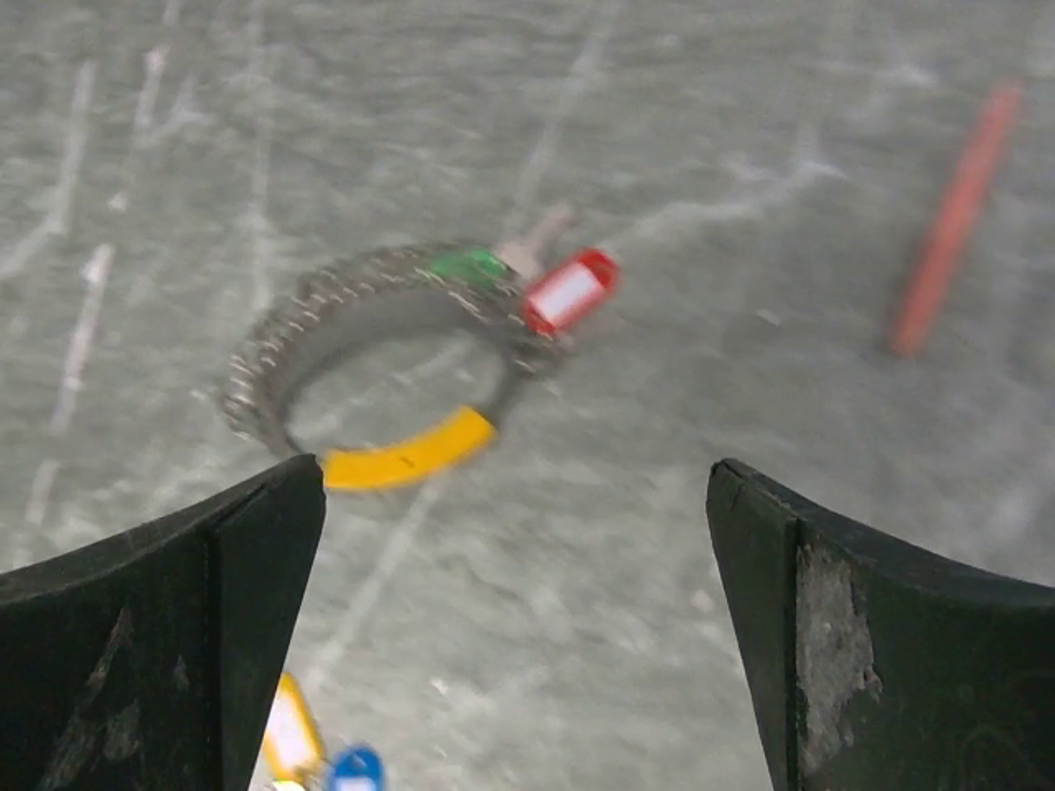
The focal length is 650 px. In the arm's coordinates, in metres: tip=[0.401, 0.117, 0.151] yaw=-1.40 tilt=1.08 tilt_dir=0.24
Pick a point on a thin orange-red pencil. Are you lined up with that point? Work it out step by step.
Thin orange-red pencil: pixel (965, 196)
Where the gripper would land, going straight down: (571, 489)
Error right in the picture ~ 0.179 m
Error up in the picture ~ 0.131 m
Picture right, in the arm's axes = (cos(yaw), sin(yaw)) = (cos(-1.40), sin(-1.40)) = (0.170, -0.985)
Picture up, in the arm's axes = (-sin(yaw), cos(yaw)) = (0.985, 0.170)
Move = error right * picture right + error up * picture up = 0.179 * (0.170, -0.985) + 0.131 * (0.985, 0.170) = (0.159, -0.154) m
Goal = tip + move = (0.401, 0.117) + (0.159, -0.154) = (0.560, -0.037) m
Length of the move = sqrt(0.159**2 + (-0.154)**2) = 0.221 m
Lined up (within 0.02 m)? 0.221 >= 0.02, so no
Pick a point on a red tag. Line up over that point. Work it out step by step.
Red tag: pixel (572, 289)
Where the gripper would land, going straight down: (571, 489)
Error right in the picture ~ 0.002 m
Error up in the picture ~ 0.091 m
Picture right, in the arm's axes = (cos(yaw), sin(yaw)) = (cos(-1.40), sin(-1.40)) = (0.170, -0.985)
Picture up, in the arm's axes = (-sin(yaw), cos(yaw)) = (0.985, 0.170)
Move = error right * picture right + error up * picture up = 0.002 * (0.170, -0.985) + 0.091 * (0.985, 0.170) = (0.090, 0.014) m
Goal = tip + move = (0.401, 0.117) + (0.090, 0.014) = (0.491, 0.131) m
Length of the move = sqrt(0.090**2 + 0.014**2) = 0.091 m
Lined up before moving (within 0.02 m)? 0.091 >= 0.02, so no
